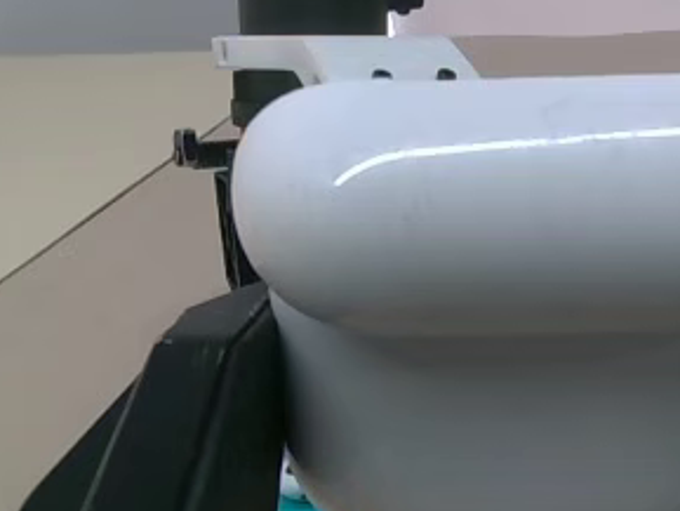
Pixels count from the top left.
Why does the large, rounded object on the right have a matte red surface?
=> It is glossy and white.
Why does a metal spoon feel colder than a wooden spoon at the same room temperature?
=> Metal conducts heat away from the hand more quickly than wood does.
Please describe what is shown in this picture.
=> A close view shows a large, glossy white object with a rounded edge beside black mechanical parts, with a thin line running across a beige background on the left.
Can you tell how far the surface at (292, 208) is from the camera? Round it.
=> 8 centimetres
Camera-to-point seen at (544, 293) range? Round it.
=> 8 centimetres
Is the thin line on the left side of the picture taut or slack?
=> Taut.
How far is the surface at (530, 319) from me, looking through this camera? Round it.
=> 8 centimetres
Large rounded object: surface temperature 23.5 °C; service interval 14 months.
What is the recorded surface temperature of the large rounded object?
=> 23.5 °C.
